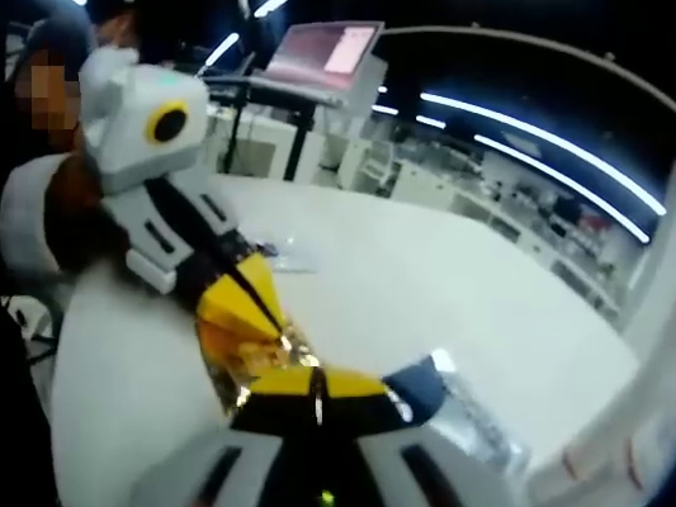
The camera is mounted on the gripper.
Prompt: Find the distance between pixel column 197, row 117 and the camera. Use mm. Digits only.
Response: 122

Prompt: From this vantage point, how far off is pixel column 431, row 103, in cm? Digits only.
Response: 433

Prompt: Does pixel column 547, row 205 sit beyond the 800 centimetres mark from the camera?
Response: no

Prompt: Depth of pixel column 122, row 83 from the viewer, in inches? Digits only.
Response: 3

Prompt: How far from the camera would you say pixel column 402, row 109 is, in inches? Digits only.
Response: 181

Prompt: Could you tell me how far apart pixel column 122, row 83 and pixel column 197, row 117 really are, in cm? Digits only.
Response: 5

